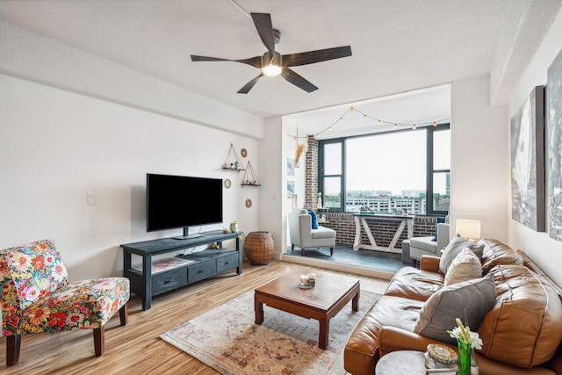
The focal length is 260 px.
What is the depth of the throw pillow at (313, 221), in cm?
542.0
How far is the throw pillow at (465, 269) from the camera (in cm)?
196.9
